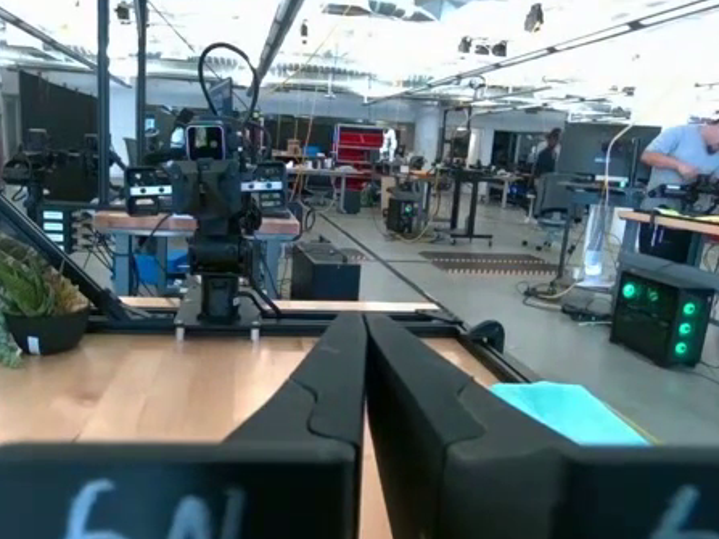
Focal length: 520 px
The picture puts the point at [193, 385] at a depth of 1.9 feet.
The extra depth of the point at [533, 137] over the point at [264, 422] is 17.2 feet.
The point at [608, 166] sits 12.9 feet from the camera.
